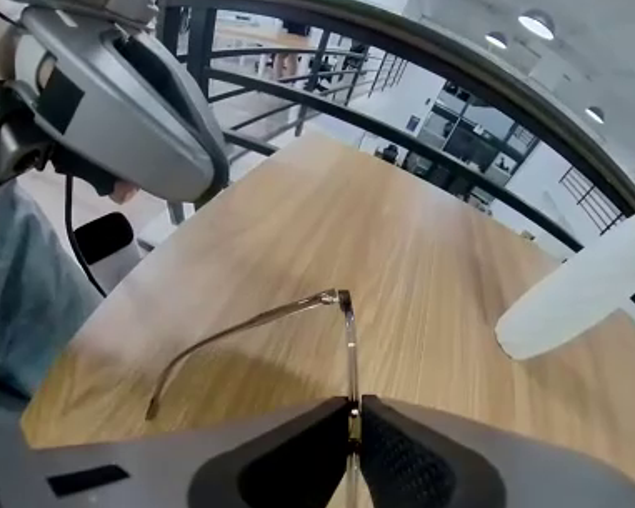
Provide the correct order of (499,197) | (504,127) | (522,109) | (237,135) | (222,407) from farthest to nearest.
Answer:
1. (504,127)
2. (237,135)
3. (499,197)
4. (522,109)
5. (222,407)

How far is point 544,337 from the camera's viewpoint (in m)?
0.19

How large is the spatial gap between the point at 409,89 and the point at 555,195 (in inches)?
157.93

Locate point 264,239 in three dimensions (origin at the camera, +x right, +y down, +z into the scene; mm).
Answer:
(-55, -16, 261)

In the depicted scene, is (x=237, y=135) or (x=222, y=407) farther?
(x=237, y=135)

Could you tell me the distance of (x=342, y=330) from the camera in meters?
0.21

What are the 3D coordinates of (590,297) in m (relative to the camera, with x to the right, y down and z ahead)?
(0.242, 0.035, 0.144)

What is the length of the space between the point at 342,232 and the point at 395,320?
12.3 centimetres

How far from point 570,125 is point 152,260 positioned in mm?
725

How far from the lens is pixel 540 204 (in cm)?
438.3

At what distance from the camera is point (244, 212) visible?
0.920 ft

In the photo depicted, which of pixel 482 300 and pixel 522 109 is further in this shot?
pixel 522 109

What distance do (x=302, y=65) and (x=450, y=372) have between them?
2080 millimetres

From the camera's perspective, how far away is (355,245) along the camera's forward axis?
0.942 feet

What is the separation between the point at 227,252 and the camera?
0.781ft

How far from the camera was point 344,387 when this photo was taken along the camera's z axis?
0.17 m

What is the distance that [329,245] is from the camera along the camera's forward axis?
27.7 centimetres

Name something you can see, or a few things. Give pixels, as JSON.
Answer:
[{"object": "glasses", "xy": [350, 330]}]
